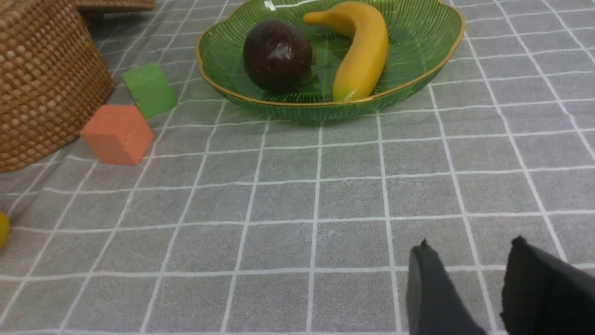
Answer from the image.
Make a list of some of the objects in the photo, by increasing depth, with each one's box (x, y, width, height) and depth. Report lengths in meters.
1. yellow object: [0, 212, 10, 36]; 0.304 m
2. orange cube: [80, 105, 74, 60]; 0.334 m
3. yellow object: [303, 1, 86, 100]; 0.362 m
4. dark purple fruit: [243, 19, 69, 74]; 0.371 m
5. brown wicker basket: [0, 0, 114, 172]; 0.371 m
6. green cube: [121, 63, 56, 56]; 0.397 m
7. green plate: [196, 0, 269, 122]; 0.431 m

